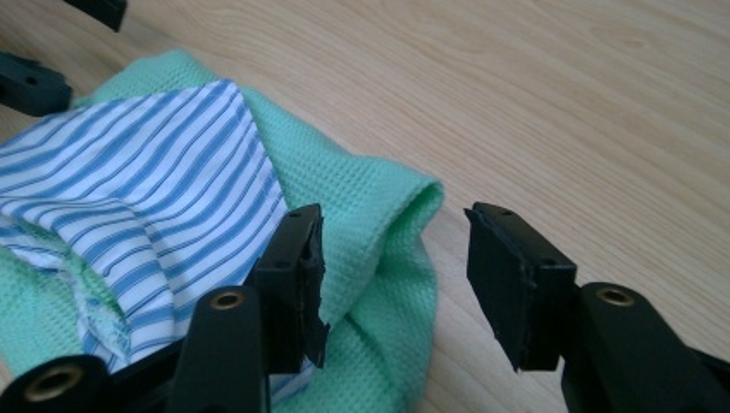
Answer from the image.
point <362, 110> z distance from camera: 18 centimetres.
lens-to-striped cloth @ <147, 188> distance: 14 centimetres.
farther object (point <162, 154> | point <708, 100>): Point <708, 100>.
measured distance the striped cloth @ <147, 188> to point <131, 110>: 3 centimetres.
